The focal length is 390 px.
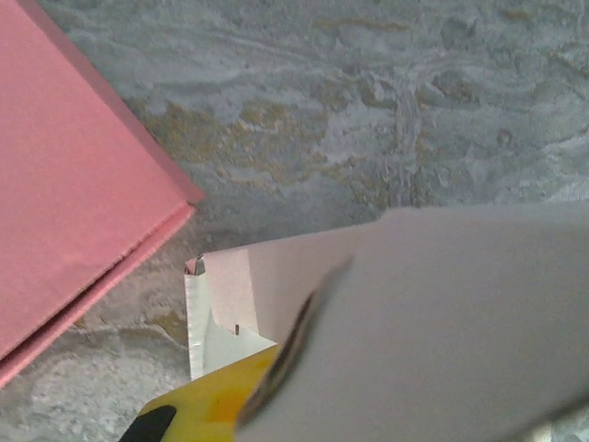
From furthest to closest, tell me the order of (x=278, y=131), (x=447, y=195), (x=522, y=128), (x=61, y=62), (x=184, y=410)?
1. (x=522, y=128)
2. (x=447, y=195)
3. (x=278, y=131)
4. (x=61, y=62)
5. (x=184, y=410)

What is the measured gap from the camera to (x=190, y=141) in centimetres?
19.2

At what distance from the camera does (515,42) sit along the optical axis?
0.280 m

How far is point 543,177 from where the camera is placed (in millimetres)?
285

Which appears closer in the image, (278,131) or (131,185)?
(131,185)

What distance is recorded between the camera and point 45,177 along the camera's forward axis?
0.141 meters

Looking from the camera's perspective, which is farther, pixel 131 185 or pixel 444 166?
pixel 444 166

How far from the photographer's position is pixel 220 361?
19.1 centimetres

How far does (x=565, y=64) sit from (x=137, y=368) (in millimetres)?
359

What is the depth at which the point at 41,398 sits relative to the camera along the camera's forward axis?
165mm

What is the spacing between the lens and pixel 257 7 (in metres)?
0.208

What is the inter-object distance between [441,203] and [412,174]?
0.092 ft

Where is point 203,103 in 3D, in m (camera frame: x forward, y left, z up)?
(0.195, 0.046, 0.059)

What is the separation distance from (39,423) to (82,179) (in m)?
0.107

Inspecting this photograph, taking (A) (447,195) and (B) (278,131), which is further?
(A) (447,195)

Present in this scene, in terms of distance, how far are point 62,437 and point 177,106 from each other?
0.517 feet

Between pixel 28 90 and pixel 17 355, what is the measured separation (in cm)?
9.6

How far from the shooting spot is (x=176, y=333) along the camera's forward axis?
7.34 inches

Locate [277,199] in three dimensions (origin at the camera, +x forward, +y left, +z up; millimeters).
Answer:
(208, 9, 12)

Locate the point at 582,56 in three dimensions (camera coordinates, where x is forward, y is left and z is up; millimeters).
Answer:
(307, -227, 130)

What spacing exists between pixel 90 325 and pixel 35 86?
0.101 m

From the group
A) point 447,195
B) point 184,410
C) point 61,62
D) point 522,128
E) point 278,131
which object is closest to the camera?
point 184,410

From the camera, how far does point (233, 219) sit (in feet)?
0.652
